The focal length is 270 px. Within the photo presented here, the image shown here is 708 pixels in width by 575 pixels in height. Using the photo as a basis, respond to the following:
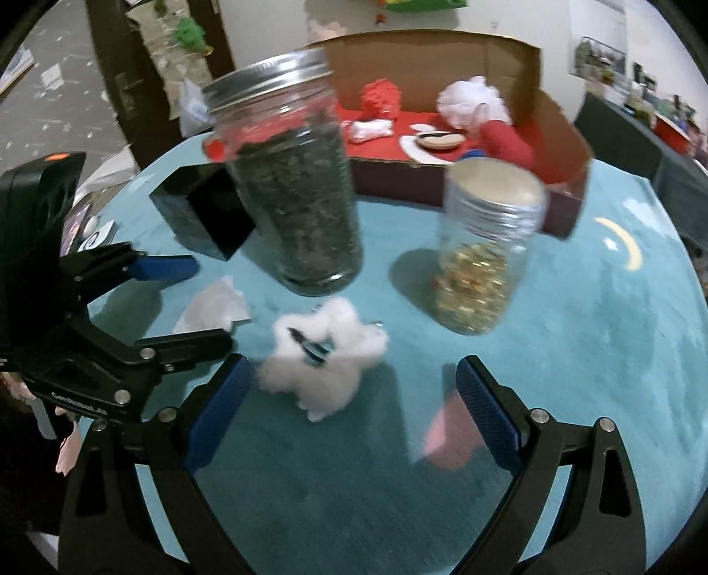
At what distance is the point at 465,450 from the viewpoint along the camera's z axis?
3.72 inches

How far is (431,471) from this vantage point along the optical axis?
0.301ft

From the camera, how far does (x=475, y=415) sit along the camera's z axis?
0.284 feet

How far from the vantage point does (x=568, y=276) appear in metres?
0.140

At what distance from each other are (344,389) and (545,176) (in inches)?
9.82

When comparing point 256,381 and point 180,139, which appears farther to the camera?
point 180,139

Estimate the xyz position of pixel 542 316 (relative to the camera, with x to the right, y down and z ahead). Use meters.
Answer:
(0.109, 0.020, 0.128)

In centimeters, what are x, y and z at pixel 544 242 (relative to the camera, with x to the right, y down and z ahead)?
(14.0, -2.9, 16.2)

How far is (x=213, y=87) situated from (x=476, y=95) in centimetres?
30.2

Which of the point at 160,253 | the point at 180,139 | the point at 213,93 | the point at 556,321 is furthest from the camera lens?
the point at 180,139

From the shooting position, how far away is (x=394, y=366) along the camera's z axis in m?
0.127

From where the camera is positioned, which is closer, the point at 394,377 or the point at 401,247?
the point at 394,377

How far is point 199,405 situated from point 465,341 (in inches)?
4.80

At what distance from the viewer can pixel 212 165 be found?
17.0cm

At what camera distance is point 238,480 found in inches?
3.82

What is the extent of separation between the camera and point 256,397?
0.411 feet

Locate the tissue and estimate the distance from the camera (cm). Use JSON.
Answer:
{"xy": [213, 305], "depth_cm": 14.9}

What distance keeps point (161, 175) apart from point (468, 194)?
54.8 centimetres

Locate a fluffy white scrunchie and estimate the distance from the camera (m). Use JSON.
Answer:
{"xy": [323, 354], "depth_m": 0.133}
